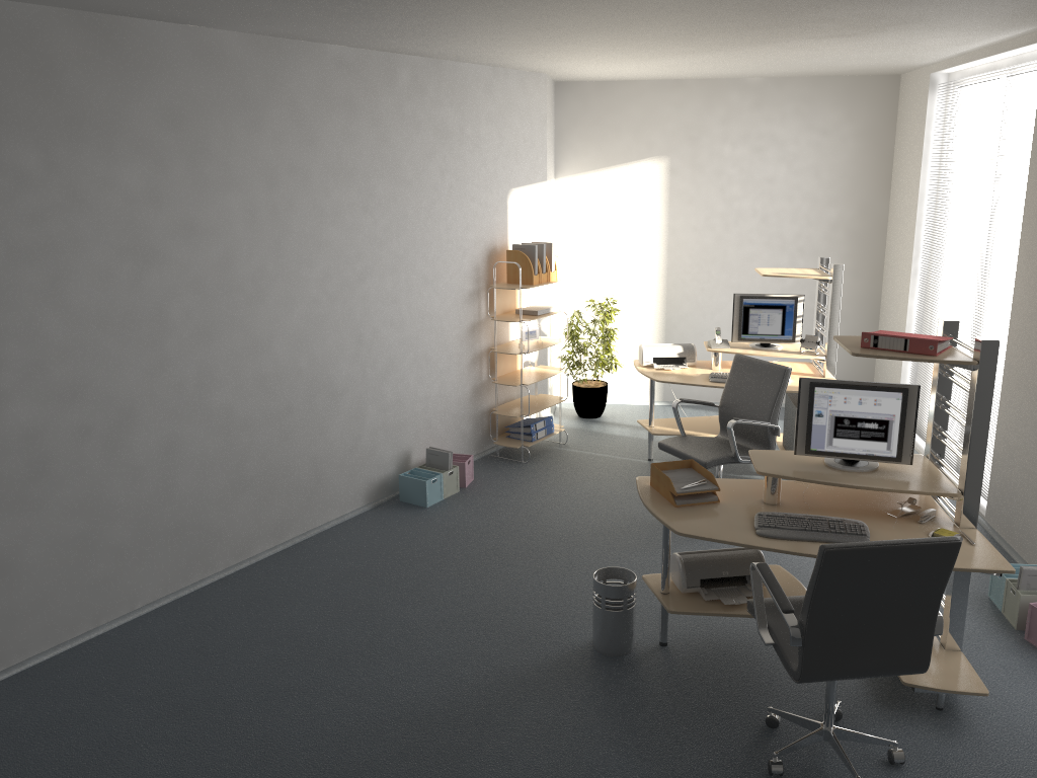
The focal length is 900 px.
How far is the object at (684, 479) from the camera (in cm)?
433.1
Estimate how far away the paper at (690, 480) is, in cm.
433.4
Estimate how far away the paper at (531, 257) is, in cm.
697.7
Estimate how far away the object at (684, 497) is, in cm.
434.5
